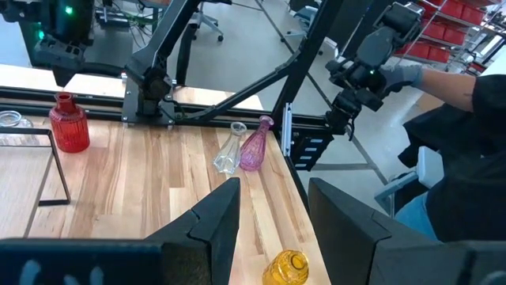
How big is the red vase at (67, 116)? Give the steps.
True span ≈ 12.5 cm
Opposite edges: (61, 92), (76, 152)
Span in pixels = sqrt((76 - 61)^2 + (152 - 92)^2) = 62 px
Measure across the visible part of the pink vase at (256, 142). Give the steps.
True span ≈ 4.9 cm
Opposite edges: (246, 140), (265, 145)
Span in pixels = sqrt((265 - 246)^2 + (145 - 140)^2) = 20 px
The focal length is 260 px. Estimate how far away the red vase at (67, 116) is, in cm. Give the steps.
Distance = focal length * true span / span in pixels = 260 * 12.5 / 62 = 52.4 cm
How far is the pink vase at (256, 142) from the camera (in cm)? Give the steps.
Distance = focal length * true span / span in pixels = 260 * 4.9 / 20 = 63.7 cm
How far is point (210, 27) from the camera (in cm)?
328.7
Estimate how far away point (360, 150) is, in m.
2.508
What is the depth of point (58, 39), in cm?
39.3
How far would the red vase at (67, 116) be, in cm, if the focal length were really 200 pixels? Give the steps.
Distance = focal length * true span / span in pixels = 200 * 12.5 / 62 = 40.3 cm
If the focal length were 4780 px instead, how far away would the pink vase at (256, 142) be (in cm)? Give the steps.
Distance = focal length * true span / span in pixels = 4780 * 4.9 / 20 = 1171.1 cm
